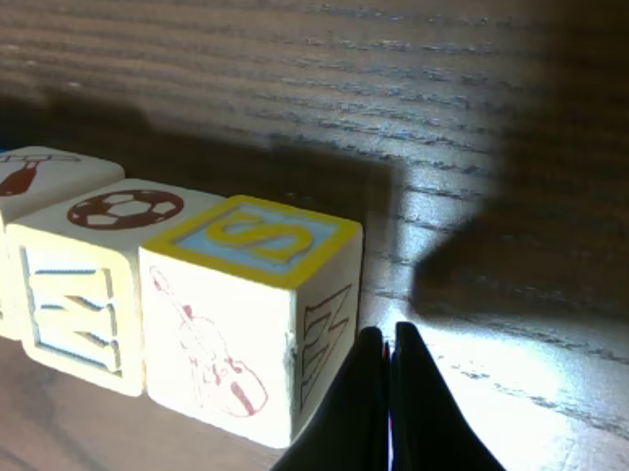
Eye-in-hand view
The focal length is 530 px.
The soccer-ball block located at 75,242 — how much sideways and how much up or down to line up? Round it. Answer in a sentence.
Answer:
Move 0.05 metres left and 0.02 metres up.
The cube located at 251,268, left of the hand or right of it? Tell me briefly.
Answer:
Easy: left.
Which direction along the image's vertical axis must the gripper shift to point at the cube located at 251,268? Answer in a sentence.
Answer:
That's a move up.
